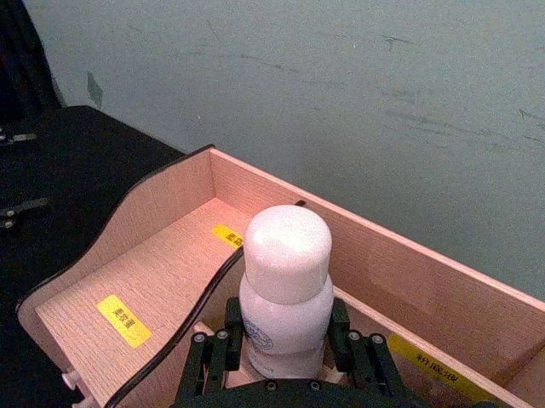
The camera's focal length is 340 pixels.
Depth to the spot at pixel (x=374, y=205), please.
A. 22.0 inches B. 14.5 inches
B. 14.5 inches
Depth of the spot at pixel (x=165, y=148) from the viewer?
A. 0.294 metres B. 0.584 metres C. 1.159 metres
B. 0.584 metres
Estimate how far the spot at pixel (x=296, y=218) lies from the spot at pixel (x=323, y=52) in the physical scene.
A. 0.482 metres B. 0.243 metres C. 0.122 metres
B. 0.243 metres
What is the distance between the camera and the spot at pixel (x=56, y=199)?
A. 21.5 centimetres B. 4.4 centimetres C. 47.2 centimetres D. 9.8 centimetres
C. 47.2 centimetres
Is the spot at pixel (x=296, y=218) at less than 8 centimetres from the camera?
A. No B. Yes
A. No
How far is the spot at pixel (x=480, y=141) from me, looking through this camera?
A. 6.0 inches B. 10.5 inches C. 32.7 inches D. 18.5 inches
B. 10.5 inches
